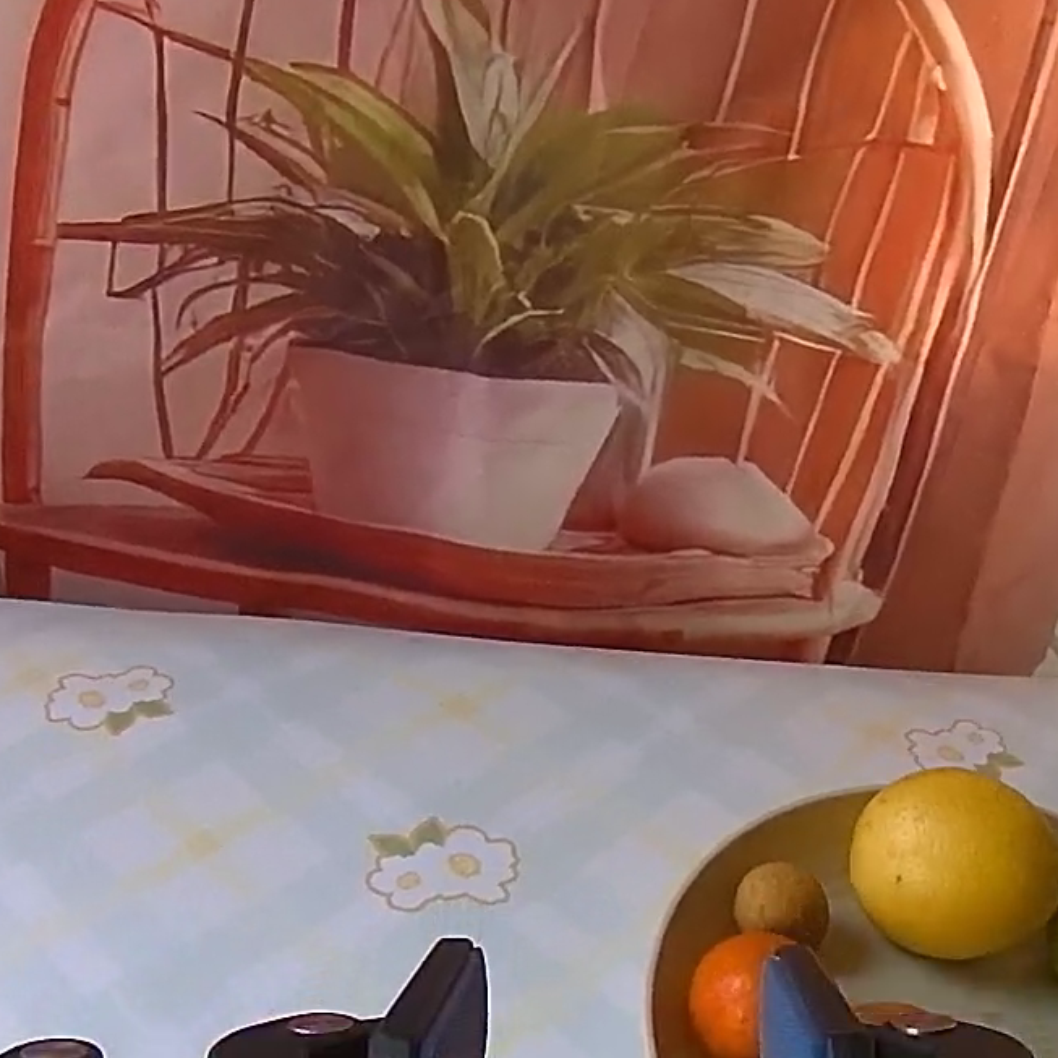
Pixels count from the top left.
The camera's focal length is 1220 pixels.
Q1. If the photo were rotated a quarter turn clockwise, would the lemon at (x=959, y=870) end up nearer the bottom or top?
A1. bottom

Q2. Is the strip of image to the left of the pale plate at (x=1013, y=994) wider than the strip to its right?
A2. yes

